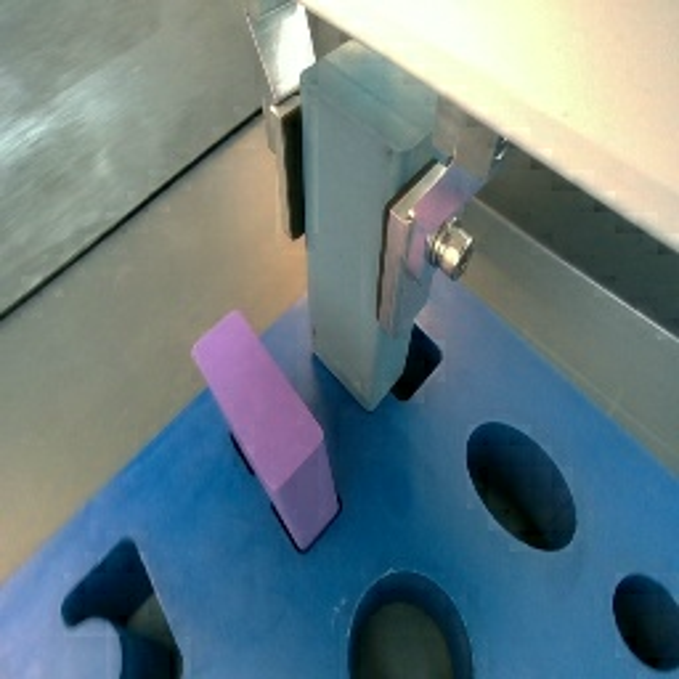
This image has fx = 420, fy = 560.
Distance of the purple block @ [269, 425] relative to point [436, 356]?
10.1 cm

Estimate depth: the purple block @ [269, 425].
13.2 cm

Depth of point [62, 197] from the viewer?
31.6 cm

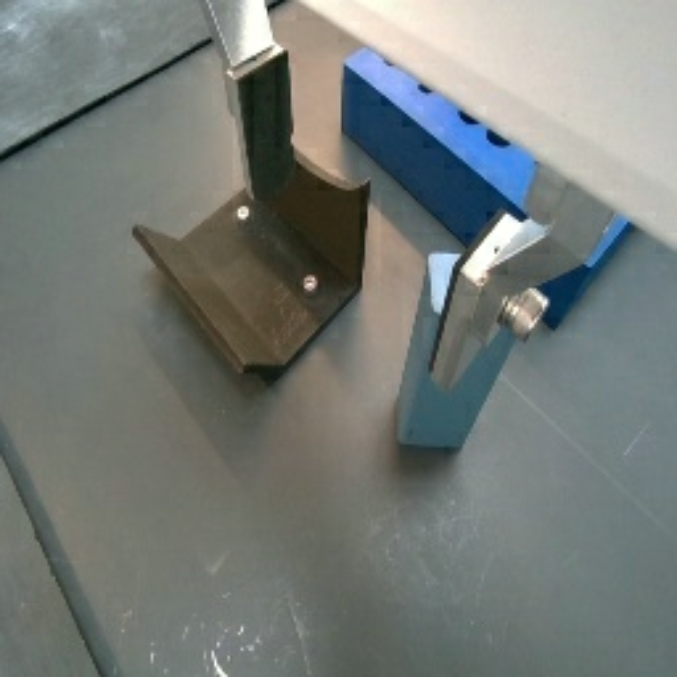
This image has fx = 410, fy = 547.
Distance of the royal-blue board @ [424, 159] relative to the dark L-shaped fixture @ [260, 265]?
14.0 cm

Estimate depth: the royal-blue board @ [424, 159].
31.9 cm

Depth of point [30, 302] from the viewer?
29.5 cm

